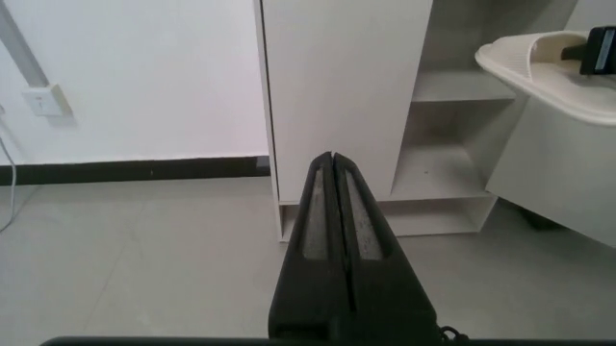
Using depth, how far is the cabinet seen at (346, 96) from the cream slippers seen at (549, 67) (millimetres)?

291 mm

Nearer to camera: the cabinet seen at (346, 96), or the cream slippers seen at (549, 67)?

the cream slippers

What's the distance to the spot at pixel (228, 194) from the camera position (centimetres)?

93.9 cm

